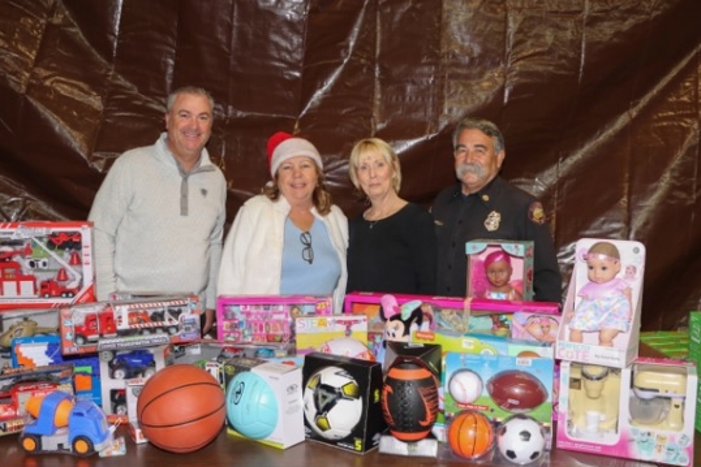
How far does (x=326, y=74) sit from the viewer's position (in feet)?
13.8

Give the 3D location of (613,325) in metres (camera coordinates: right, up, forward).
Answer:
(0.94, -0.33, 2.52)

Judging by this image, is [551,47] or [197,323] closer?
[197,323]

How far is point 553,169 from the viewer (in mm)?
4247

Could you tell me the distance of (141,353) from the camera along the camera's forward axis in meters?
2.74

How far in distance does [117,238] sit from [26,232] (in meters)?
0.43

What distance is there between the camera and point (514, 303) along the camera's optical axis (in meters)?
2.85

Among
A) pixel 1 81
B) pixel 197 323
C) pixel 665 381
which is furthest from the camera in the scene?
pixel 1 81

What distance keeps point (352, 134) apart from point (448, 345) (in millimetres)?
1900

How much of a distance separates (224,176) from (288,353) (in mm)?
1675

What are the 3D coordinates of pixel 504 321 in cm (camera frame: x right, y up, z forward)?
(62, -36, 285)

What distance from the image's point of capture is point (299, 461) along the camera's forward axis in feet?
7.91

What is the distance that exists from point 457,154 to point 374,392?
153cm

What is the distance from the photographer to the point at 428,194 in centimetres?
429

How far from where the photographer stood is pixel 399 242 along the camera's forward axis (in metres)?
3.50

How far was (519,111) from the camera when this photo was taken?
13.8ft

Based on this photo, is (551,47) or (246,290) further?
(551,47)

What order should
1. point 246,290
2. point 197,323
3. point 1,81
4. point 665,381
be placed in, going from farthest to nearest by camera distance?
point 1,81, point 246,290, point 197,323, point 665,381

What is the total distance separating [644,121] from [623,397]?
7.54ft

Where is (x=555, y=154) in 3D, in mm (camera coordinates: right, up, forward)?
(1236, 479, 4243)

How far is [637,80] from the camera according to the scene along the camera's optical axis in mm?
4212

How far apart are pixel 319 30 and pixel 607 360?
2645mm

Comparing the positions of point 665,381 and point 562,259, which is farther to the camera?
point 562,259
